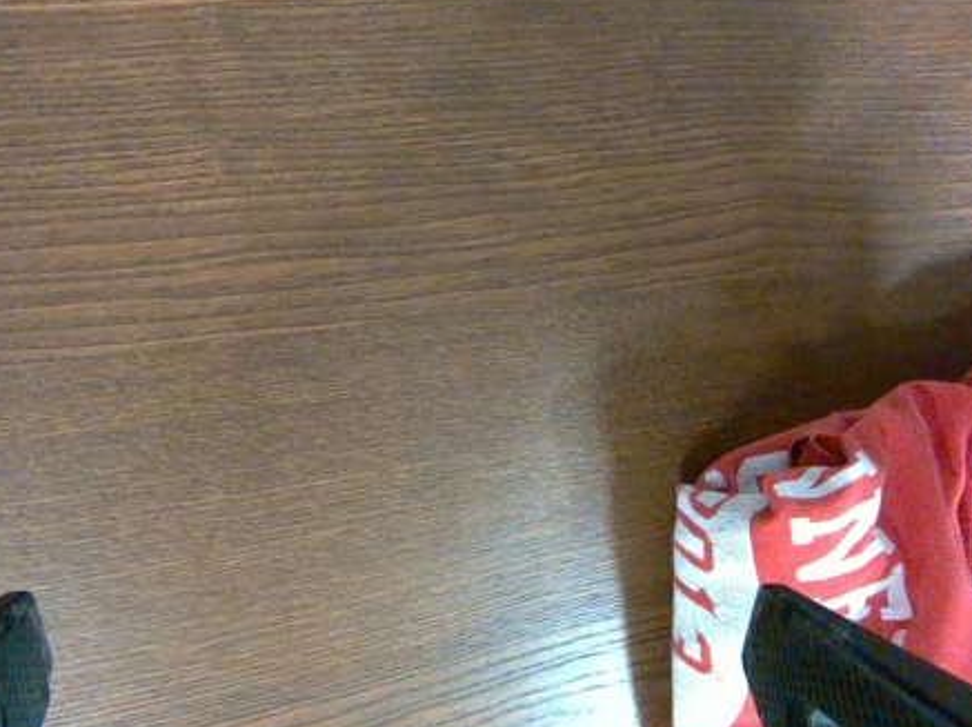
1. How far to the side of the end effector does the T-shirt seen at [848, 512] lie in inches?
right: 5.7 in
2. How far forward along the gripper's pointing direction does the T-shirt sit relative to the gripper's fingertips in inches?
4.6 in
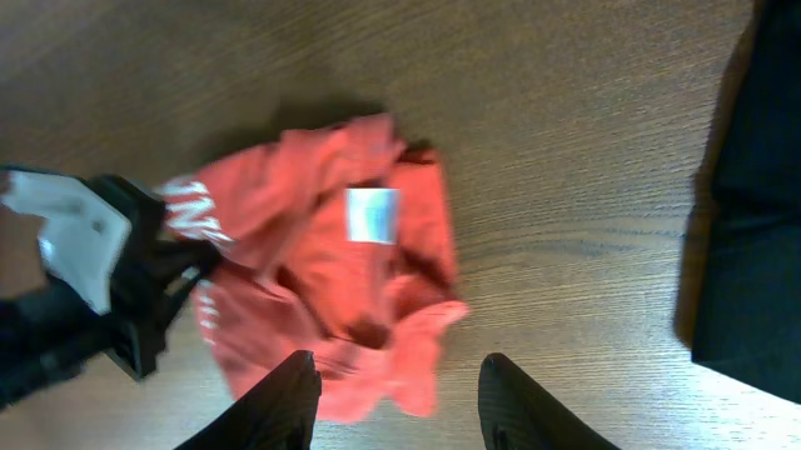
3. How far to the side of the end effector does the black garment seen at [746, 344] lie in inches?
right: 7.3 in
4. How far forward along the gripper's pointing direction does the black garment seen at [746, 344] sit relative to the gripper's fingertips in inches?
3.9 in
